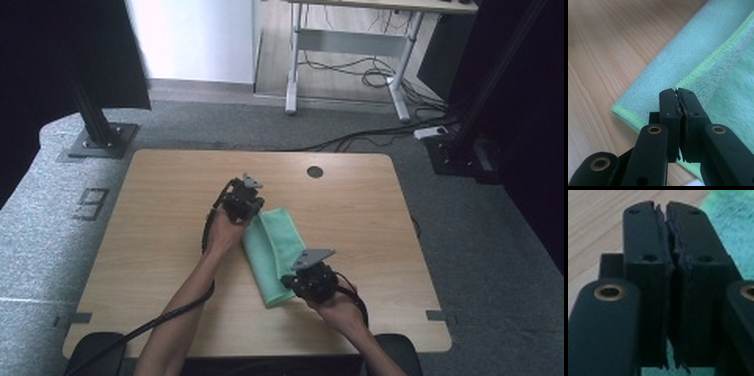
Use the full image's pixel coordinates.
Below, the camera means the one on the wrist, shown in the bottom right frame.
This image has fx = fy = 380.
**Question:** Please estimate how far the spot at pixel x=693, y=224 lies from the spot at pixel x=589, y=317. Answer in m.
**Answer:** ~0.046 meters.

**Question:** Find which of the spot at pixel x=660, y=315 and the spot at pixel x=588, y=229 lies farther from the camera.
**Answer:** The spot at pixel x=588, y=229.

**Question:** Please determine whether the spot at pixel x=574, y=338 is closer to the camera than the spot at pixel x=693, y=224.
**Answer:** Yes.

